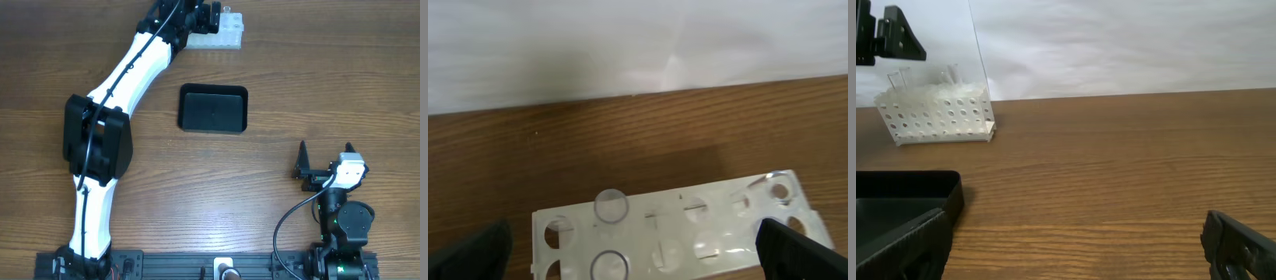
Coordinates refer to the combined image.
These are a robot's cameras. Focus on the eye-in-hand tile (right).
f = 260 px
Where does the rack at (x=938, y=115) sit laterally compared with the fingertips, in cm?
left by 24.4 centimetres
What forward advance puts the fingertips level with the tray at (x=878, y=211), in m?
0.180 metres
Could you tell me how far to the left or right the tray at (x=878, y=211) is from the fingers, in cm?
left by 26.4 centimetres
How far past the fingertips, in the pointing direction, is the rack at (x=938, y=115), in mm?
341 millimetres
